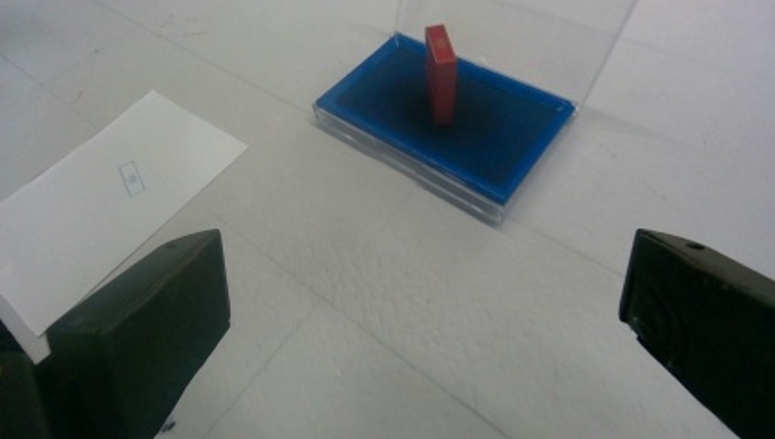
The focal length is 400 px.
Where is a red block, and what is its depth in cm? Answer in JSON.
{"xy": [439, 59], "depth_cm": 19.7}
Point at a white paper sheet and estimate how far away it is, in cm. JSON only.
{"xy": [79, 218], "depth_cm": 23.7}
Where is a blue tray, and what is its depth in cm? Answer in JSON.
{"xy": [485, 150], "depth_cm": 21.7}
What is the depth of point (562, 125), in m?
0.223
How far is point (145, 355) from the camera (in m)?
0.062
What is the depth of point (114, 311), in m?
0.058
